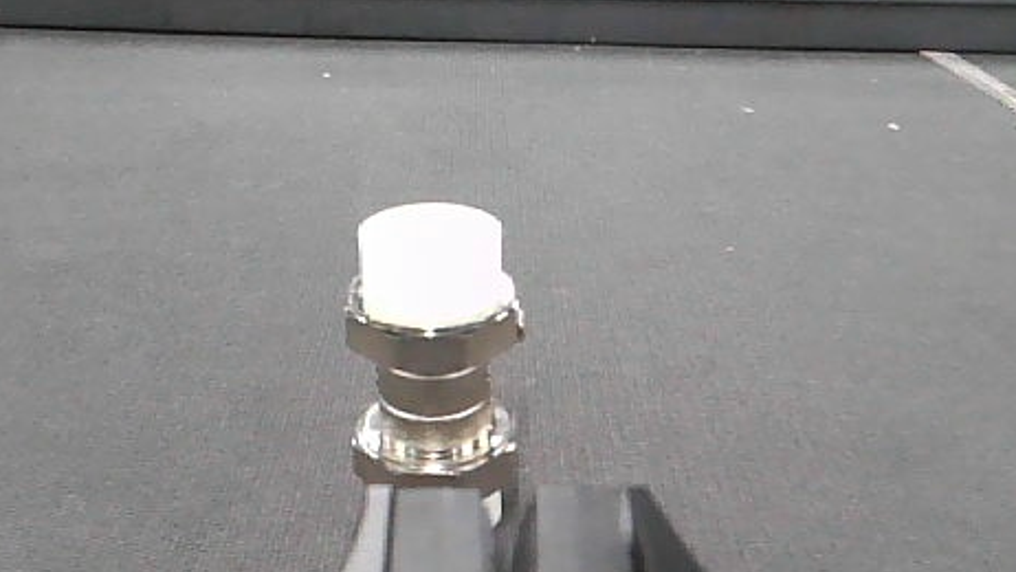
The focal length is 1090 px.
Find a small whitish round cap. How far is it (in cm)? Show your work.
Pixel: (432, 254)
Endpoints: (362, 269), (500, 262)
Size in the image = sqrt((500 - 362)**2 + (269 - 262)**2) = 138 px
True size ~ 3.7 cm
Distance from the camera = focal length * true size / size in the image = 1090 * 3.7 / 138 = 29.2 cm
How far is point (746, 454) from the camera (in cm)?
36.9
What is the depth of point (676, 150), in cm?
67.7
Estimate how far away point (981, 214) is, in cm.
59.1
